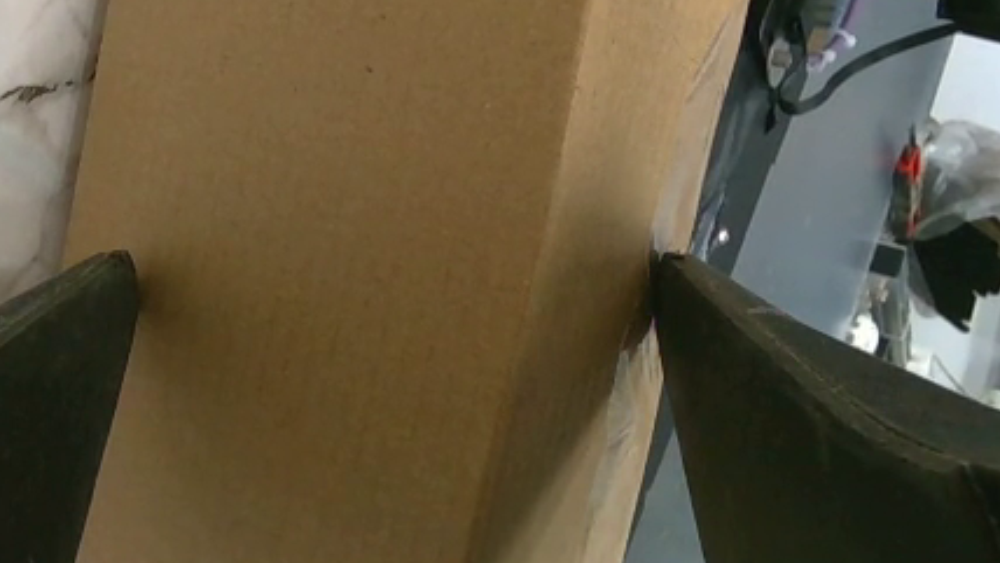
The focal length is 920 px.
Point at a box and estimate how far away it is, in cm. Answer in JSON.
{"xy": [407, 89], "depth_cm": 12.3}
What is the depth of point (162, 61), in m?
0.151
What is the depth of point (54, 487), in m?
0.118
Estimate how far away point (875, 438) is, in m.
0.076
